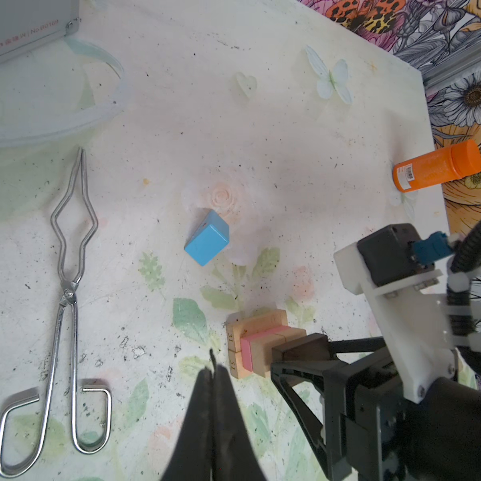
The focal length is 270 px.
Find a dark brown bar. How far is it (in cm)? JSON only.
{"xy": [301, 348], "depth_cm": 24.0}
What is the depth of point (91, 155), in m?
0.25
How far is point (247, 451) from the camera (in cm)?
6.1
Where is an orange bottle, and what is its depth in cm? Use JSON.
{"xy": [434, 166], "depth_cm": 44.2}
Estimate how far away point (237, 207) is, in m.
0.32
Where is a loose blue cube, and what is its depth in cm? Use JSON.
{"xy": [208, 243], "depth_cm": 27.5}
